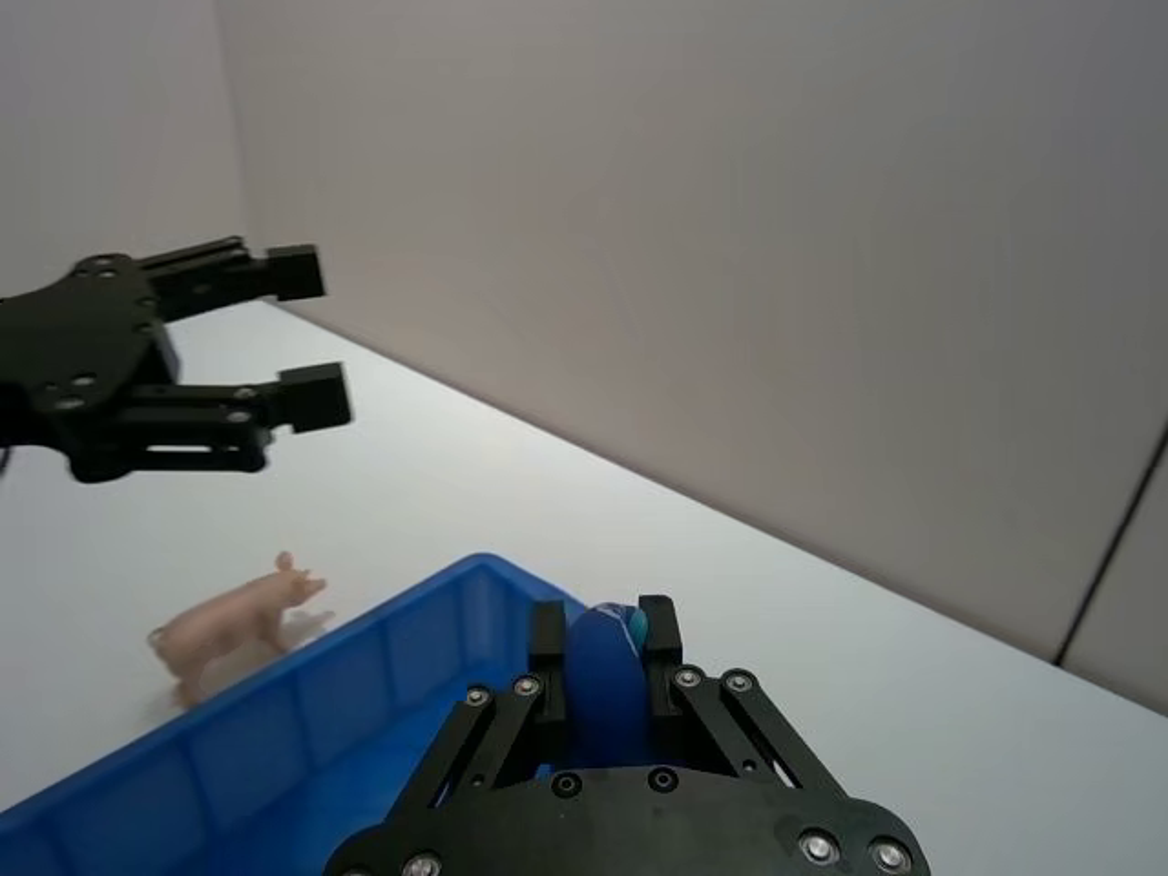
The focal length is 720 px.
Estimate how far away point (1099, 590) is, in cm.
40.8
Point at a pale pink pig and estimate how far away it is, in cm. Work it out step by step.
Location: (208, 630)
Edge pixels: (171, 669), (319, 580)
Size in the image = √((319 − 171)² + (669 − 580)²) = 173 px
Physical size ≈ 8.8 cm
Distance = focal length × physical size / size in the image = 720 × 8.8 / 173 = 36.6 cm
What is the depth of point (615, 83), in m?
0.509
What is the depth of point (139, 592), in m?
0.457
